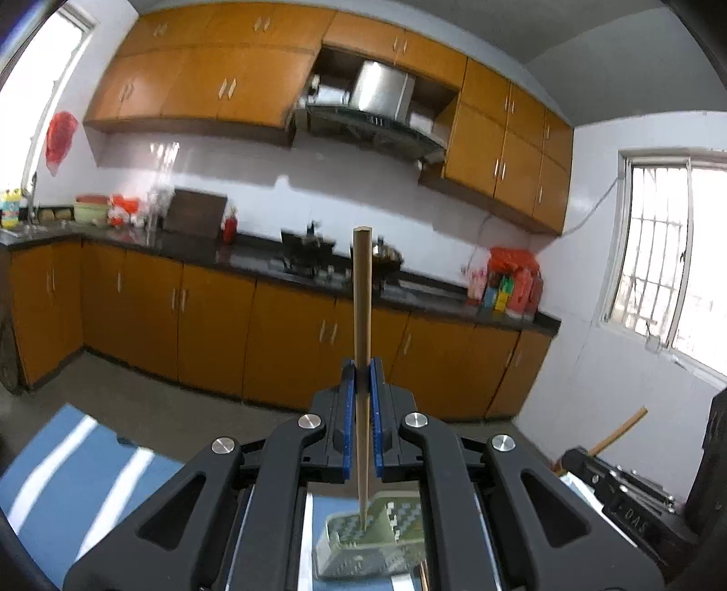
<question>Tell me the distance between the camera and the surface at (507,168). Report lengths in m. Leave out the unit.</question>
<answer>1.50</answer>
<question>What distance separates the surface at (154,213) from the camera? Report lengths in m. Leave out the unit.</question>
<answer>1.40</answer>
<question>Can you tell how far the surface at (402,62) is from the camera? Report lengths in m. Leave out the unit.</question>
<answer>1.23</answer>
